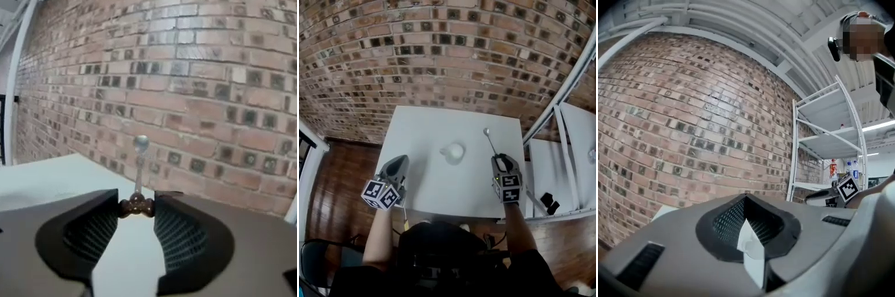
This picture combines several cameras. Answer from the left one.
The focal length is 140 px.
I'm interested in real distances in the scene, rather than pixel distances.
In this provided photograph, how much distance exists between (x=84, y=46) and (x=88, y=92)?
296 mm

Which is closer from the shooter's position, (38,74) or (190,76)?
(190,76)

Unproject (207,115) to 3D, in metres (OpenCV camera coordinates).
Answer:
(0.186, -0.099, 0.412)

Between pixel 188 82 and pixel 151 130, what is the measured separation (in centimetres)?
21.3

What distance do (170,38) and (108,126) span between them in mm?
443

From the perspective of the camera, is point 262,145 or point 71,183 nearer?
point 262,145

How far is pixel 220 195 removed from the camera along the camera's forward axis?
436 millimetres

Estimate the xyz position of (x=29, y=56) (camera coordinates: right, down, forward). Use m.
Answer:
(-1.326, -0.980, 0.985)

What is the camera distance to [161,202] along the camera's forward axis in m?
0.10

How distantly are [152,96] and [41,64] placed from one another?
113.6 centimetres

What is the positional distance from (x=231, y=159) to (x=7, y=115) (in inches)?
76.71

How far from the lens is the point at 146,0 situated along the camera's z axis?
0.40 m

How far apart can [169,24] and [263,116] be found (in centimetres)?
45.9

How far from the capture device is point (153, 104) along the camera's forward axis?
0.48 meters

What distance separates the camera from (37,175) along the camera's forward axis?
0.42m

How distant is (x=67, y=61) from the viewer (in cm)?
67.1

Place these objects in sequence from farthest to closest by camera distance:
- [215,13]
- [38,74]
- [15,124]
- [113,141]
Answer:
1. [15,124]
2. [38,74]
3. [113,141]
4. [215,13]

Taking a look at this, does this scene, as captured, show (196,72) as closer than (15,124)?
Yes

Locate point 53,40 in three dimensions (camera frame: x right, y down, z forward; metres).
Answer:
(-0.758, -0.837, 0.734)

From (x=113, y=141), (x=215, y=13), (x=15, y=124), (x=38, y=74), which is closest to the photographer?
(x=215, y=13)

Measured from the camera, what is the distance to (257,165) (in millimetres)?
371

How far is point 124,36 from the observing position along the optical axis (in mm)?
477

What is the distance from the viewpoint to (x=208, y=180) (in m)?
0.44
